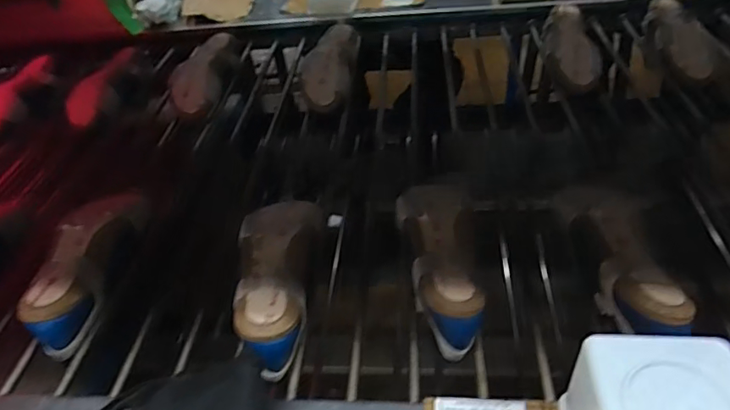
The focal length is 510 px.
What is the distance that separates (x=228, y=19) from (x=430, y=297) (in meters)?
1.020

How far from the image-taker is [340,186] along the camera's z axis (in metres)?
1.121

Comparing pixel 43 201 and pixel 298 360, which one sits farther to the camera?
pixel 43 201

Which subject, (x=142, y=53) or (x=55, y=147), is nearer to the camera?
(x=55, y=147)

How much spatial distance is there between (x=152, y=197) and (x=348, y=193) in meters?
0.469

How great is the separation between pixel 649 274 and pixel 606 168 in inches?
17.30

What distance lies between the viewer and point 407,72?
1068 millimetres

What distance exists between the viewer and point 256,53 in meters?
1.221

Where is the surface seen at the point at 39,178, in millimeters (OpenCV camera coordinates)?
(-572, -47, 900)

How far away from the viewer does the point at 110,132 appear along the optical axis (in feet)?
3.308

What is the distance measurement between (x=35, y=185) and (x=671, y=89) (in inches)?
43.35

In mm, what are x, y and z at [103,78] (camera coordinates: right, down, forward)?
(-532, -258, 1042)

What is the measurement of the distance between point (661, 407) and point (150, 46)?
4.072 ft

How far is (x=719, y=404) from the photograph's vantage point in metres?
0.319

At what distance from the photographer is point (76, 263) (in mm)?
612

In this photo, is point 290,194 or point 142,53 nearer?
point 290,194

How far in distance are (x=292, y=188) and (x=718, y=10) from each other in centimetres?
100.7

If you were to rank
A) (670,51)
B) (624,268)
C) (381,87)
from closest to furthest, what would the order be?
(624,268) → (670,51) → (381,87)

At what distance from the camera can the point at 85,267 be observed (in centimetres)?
62.0

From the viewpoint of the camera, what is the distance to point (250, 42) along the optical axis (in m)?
1.200

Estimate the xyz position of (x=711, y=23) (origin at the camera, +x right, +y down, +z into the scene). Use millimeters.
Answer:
(758, -397, 1120)

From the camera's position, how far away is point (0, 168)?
36.31 inches

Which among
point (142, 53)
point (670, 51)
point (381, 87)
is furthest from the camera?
point (142, 53)
